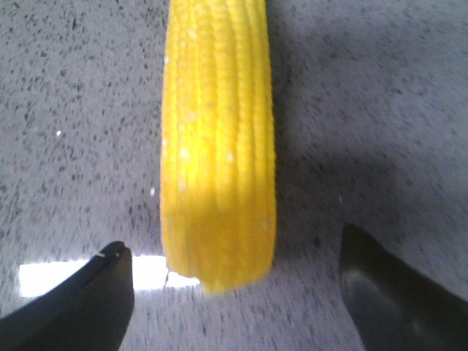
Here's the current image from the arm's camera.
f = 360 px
the corn at <218, 202> vertical offset from gripper line, end-effector frame: Up: 0.7 cm
the corn at <218, 202> side-to-side offset from the fingertips: Left: 0.9 cm
